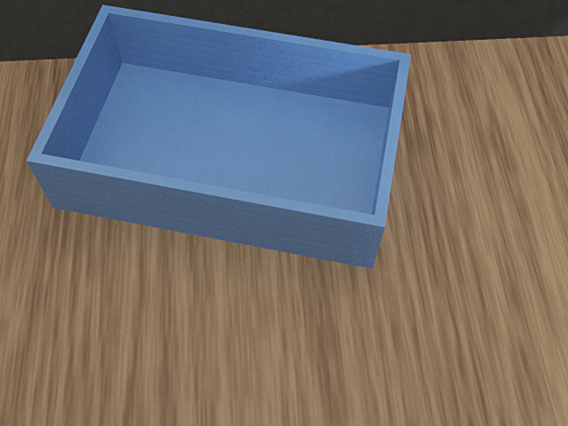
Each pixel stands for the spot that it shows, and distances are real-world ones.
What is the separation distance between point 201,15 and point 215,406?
253 millimetres

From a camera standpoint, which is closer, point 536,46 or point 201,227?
point 201,227

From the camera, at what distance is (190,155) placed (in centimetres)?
26.1

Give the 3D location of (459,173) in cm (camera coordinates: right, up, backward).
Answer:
(6.8, 1.5, -26.2)

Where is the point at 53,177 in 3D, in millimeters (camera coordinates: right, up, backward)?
(-79, 12, -231)

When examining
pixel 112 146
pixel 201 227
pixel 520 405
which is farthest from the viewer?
pixel 112 146

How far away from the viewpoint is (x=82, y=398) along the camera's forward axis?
0.709 ft

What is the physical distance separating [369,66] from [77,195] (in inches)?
4.65

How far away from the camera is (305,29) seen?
41.0 cm

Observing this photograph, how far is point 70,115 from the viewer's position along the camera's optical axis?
0.24 m

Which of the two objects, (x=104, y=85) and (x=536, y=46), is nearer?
(x=104, y=85)

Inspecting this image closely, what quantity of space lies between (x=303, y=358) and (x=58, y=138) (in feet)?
0.38

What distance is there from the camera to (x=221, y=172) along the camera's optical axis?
0.843 feet

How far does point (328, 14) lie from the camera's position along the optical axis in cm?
40.1

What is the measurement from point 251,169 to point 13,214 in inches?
3.54

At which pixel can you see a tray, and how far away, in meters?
(227,134), 0.266 meters

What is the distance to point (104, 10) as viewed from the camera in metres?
0.26

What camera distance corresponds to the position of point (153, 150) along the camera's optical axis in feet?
0.86
